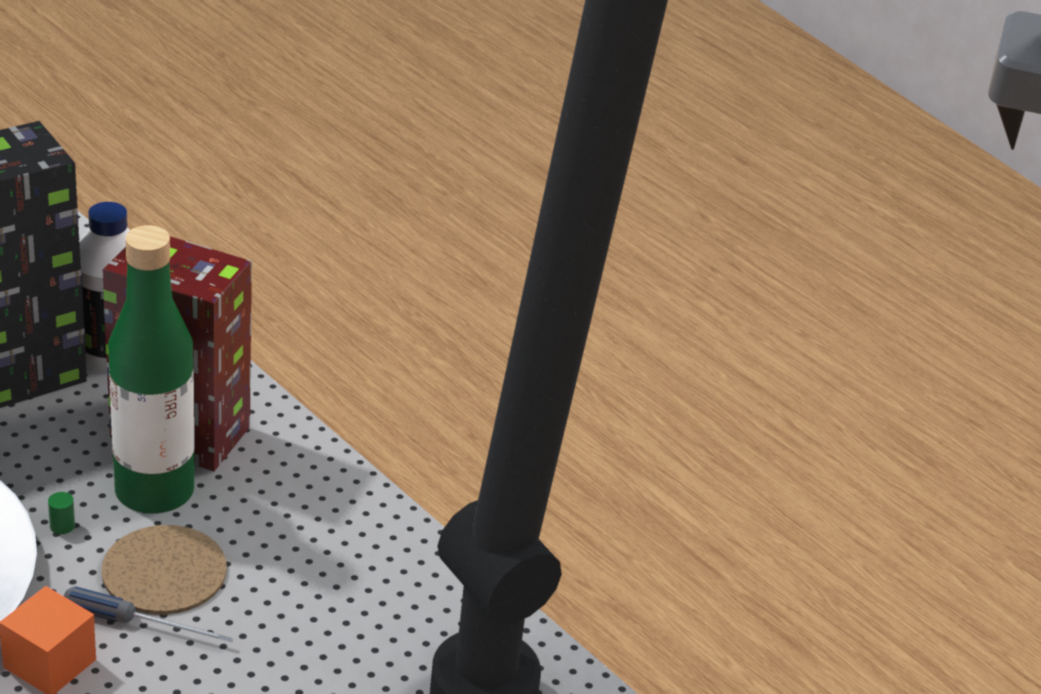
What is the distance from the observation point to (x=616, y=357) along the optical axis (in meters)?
3.141

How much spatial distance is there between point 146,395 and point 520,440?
33.9cm

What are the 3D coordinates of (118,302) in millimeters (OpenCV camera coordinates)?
(-298, -33, 1466)

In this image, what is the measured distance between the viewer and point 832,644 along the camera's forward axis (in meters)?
2.677

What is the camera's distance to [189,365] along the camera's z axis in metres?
1.428

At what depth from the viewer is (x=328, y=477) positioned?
5.045 feet

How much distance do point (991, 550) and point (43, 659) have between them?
6.031ft

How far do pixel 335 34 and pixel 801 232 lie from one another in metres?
1.036

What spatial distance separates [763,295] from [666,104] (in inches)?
24.43

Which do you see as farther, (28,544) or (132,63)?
(132,63)

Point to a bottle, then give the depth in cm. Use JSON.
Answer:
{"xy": [151, 383], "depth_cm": 141.2}

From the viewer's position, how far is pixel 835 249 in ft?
11.306

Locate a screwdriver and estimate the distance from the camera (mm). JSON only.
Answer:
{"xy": [121, 609], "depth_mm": 1387}

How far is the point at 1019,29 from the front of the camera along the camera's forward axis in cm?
132.1

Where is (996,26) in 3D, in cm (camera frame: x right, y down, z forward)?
(87.6, -59.1, 364.5)

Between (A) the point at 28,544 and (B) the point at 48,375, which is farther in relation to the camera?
(B) the point at 48,375

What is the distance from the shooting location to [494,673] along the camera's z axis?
1325 millimetres

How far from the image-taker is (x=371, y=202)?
11.248 ft

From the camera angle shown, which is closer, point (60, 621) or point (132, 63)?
point (60, 621)
